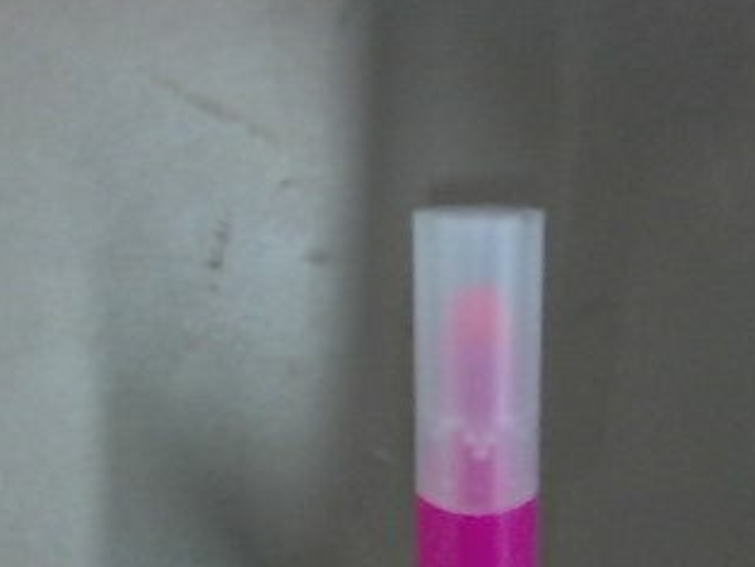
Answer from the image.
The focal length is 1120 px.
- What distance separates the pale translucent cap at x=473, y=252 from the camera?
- Approximately 13.7 centimetres.
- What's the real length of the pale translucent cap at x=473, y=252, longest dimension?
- Probably 3.8 centimetres.
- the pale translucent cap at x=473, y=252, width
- Maybe 1.6 centimetres.
